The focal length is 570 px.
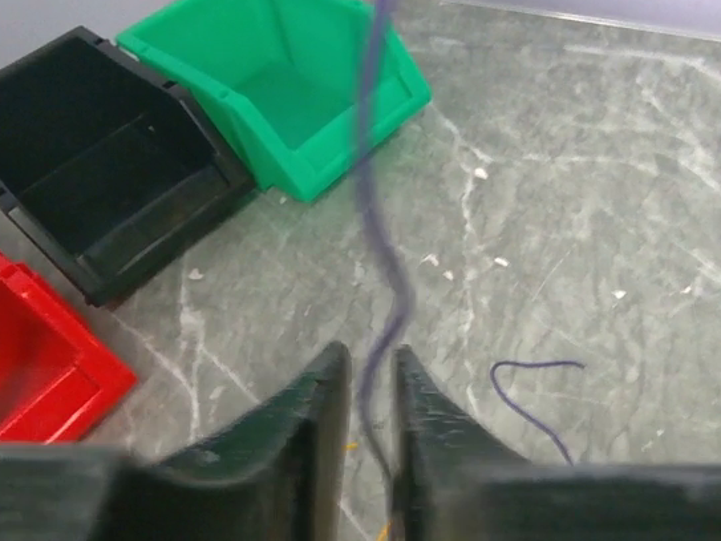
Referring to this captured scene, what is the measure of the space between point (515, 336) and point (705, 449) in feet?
0.334

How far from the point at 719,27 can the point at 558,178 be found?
0.836 ft

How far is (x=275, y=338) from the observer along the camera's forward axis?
0.326 meters

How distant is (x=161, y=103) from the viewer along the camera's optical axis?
376 millimetres

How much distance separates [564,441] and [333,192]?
217 mm

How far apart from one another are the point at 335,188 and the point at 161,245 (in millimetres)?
118

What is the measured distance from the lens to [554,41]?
0.456m

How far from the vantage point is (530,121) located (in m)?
0.402

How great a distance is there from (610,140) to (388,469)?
0.861 ft

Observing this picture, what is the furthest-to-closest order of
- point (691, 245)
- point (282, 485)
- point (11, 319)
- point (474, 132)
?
point (474, 132) → point (11, 319) → point (691, 245) → point (282, 485)

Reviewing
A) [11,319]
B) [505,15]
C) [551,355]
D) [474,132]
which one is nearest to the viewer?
[551,355]

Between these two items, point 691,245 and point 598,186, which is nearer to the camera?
point 691,245

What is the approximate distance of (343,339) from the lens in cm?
31.8

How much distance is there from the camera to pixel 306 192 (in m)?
0.351

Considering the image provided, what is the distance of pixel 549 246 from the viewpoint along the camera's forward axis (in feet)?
1.093

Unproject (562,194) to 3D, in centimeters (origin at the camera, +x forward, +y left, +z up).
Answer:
(35.5, -12.7, 4.8)

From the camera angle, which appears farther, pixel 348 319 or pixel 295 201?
pixel 295 201

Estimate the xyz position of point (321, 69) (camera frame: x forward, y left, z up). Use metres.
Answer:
(0.446, 0.029, 0.153)

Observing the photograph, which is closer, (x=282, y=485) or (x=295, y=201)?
(x=282, y=485)

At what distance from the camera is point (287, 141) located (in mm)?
424

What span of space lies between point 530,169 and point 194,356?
0.240m

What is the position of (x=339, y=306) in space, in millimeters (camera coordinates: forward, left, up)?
(332, 12, -21)

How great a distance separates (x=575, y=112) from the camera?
400mm
